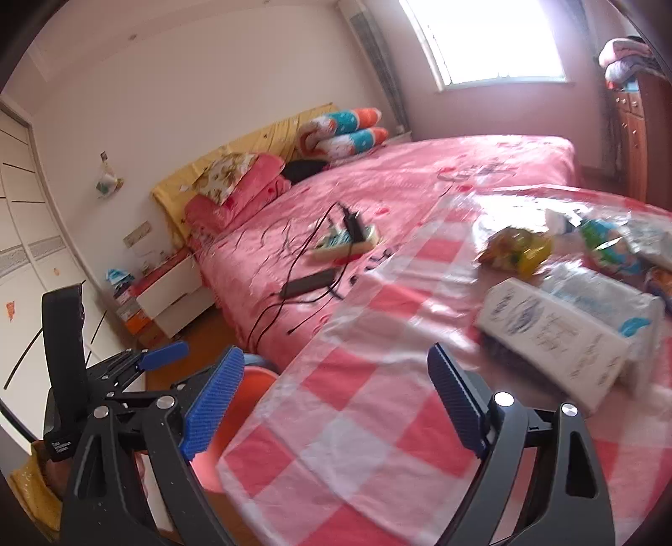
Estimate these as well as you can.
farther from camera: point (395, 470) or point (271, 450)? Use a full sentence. When point (395, 470) and point (271, 450) are compared by camera distance, the farther is point (271, 450).
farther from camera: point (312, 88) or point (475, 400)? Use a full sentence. When point (312, 88) and point (475, 400) are compared by camera distance, the farther is point (312, 88).
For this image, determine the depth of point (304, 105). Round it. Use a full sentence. From the look of it, point (304, 105) is 2.1 m from the camera.
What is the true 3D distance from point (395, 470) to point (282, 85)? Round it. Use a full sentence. distance from point (395, 470) to point (282, 85) is roughly 2.7 m
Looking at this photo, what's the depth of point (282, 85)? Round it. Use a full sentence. The distance from the camera to point (282, 85) comes out to 1.9 m.
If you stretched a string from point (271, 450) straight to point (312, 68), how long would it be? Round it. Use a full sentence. Between point (271, 450) and point (312, 68), the distance is 3.0 m.
